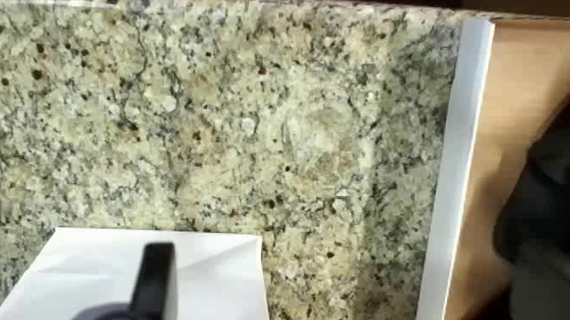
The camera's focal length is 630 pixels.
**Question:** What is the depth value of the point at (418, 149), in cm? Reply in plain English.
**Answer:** 45.0 centimetres or so.

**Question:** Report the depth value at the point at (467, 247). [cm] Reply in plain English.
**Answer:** It's 47.0 centimetres away.

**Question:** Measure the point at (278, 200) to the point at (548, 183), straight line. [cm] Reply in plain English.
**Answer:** About 18.3 centimetres apart.

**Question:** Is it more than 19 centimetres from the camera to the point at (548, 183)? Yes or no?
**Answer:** Yes.

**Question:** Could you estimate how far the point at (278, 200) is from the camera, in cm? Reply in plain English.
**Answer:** The point at (278, 200) sits about 44.6 centimetres away.

